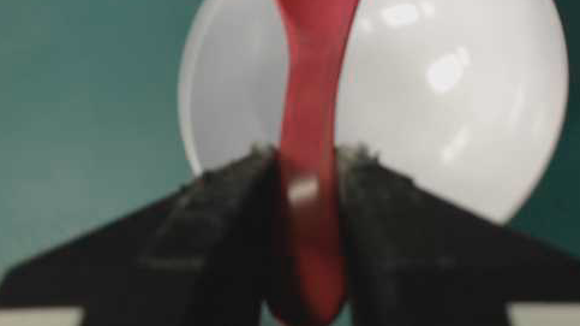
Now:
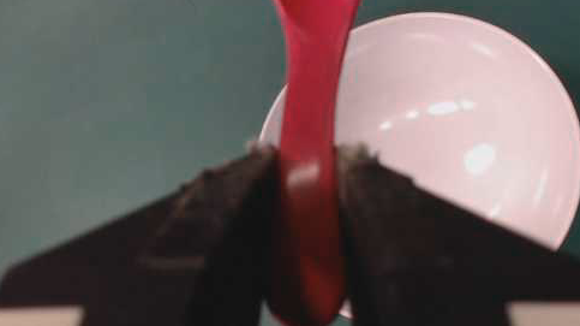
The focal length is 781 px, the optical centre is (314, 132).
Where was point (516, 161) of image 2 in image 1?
[488, 76]
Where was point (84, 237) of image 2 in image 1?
on the gripper
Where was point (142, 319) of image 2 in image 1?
on the gripper
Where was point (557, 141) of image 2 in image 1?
[536, 49]
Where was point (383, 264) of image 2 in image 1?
on the gripper
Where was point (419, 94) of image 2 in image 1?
out of view
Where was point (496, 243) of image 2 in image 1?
on the gripper
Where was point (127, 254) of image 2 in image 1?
on the gripper
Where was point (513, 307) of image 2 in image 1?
on the gripper
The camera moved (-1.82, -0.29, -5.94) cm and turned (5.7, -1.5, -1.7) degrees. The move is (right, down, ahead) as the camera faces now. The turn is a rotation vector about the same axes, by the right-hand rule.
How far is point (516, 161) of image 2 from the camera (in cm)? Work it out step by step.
Match in image 1: (488, 76)
Lens distortion: small
With the camera's turn undone = (488, 76) rotated by (-5.7, 1.5, 1.7) degrees = (510, 159)
Shift in x = 510 − 516 = -6 px, too small to triangulate
Depth ≈ 38.4 cm
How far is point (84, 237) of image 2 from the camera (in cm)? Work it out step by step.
Match in image 1: it moves with the camera, so can't triangulate
Depth ≈ 9.8 cm
